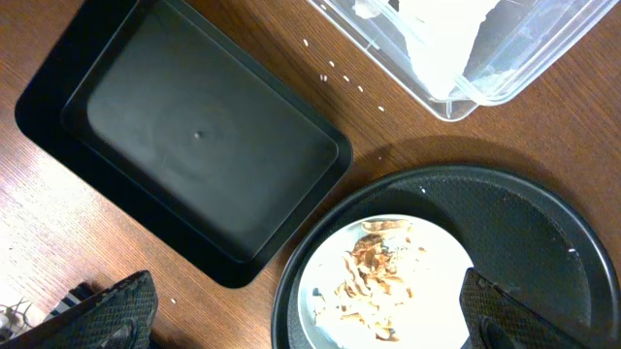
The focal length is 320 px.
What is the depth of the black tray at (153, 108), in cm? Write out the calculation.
Actual size ~ 28.0 cm
Opposite edges: (62, 36), (302, 220)
Size in the image = sqrt((302 - 62)**2 + (220 - 36)**2) = 302 px
Depth = focal length * actual size / size in the image = 320 * 28.0 / 302 = 29.7 cm
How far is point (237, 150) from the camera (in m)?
0.327
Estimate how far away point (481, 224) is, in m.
0.332
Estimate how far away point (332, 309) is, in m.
0.339
